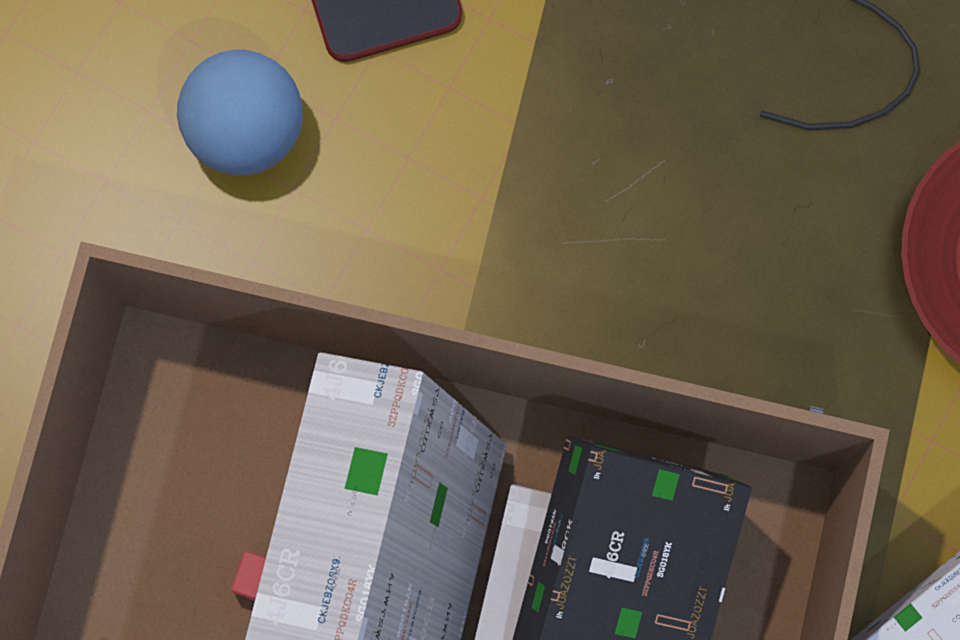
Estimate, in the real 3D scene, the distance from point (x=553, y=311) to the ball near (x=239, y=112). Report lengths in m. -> 0.199 metres.
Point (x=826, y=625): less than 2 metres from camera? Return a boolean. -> True
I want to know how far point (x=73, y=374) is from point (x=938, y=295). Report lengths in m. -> 0.455 metres.
